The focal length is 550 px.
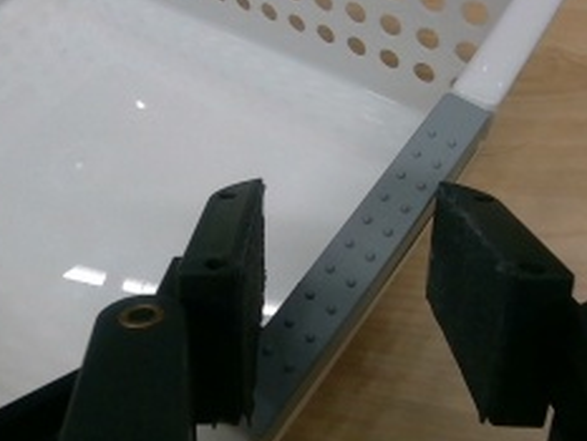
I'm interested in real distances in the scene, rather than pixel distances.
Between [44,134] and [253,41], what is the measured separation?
0.107 metres

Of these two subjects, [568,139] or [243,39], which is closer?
[568,139]

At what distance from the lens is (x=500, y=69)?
12.7cm

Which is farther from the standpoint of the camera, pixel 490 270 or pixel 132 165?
pixel 132 165

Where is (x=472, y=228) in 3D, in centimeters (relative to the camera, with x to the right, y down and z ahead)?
(2.7, 0.1, 8.2)

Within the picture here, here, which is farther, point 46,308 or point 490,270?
point 46,308

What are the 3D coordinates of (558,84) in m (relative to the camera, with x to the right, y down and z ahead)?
(0.107, -0.055, 0.218)

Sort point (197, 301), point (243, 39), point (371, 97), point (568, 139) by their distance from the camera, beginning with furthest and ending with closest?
point (243, 39), point (371, 97), point (568, 139), point (197, 301)

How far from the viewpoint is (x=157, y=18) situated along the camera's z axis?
28.1cm

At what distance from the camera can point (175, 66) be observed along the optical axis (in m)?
0.261

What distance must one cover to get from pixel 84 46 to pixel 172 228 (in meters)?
0.127

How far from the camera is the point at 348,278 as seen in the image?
0.310 ft

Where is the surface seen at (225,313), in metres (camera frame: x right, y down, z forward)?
(-0.009, 0.012, 0.074)

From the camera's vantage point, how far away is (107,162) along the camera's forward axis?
0.238 meters

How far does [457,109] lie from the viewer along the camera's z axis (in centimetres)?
11.9

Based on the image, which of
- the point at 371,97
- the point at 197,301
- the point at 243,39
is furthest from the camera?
the point at 243,39

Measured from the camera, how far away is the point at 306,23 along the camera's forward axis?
0.761ft

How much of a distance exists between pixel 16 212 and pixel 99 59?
0.090 meters

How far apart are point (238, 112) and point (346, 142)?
0.169 feet

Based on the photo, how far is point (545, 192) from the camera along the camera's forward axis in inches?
7.62

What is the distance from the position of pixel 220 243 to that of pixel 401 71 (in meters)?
0.161

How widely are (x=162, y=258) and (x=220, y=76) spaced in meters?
0.094

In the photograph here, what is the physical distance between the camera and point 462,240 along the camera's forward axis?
0.085 metres
